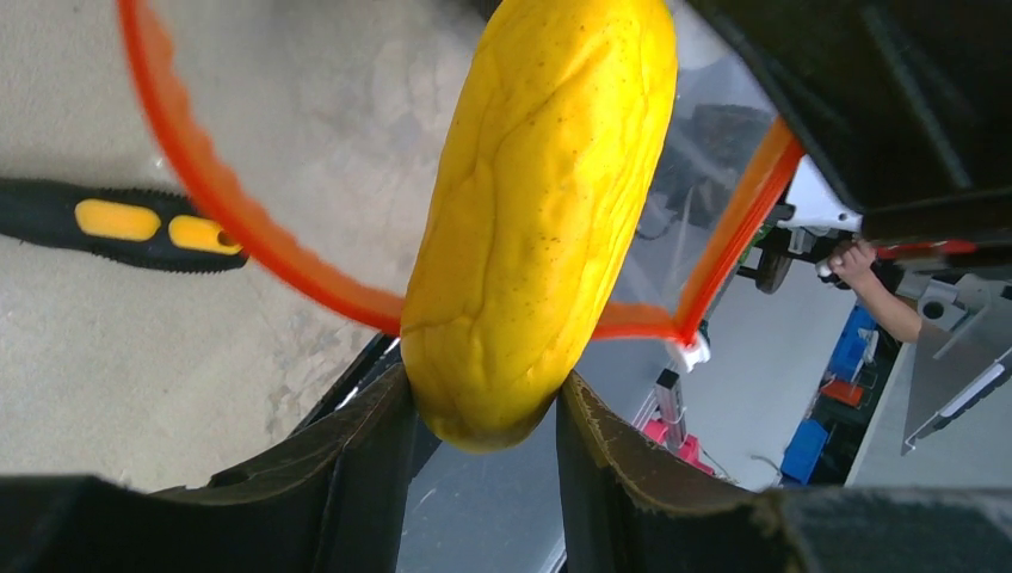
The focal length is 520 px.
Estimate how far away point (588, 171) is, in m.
0.096
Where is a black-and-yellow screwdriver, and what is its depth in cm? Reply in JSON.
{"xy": [139, 227], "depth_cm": 17.8}
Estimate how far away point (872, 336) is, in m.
2.595
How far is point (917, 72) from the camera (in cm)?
9.8
